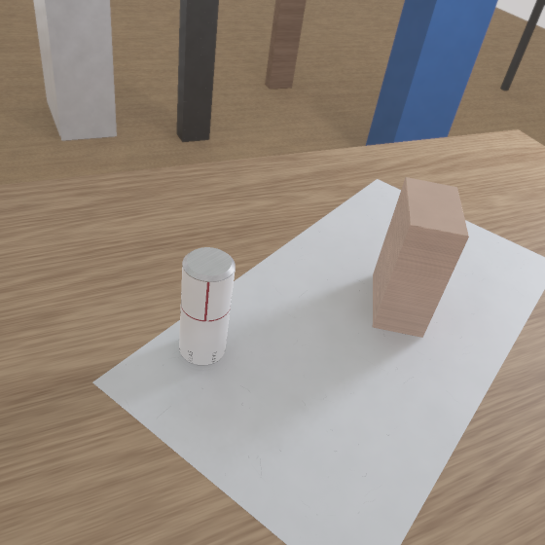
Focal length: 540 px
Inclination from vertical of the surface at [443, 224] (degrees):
90
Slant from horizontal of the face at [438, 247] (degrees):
90
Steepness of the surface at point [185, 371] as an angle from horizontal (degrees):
0
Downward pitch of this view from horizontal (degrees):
40
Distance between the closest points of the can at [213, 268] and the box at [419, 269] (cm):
19.5
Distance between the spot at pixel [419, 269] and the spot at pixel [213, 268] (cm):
24.7
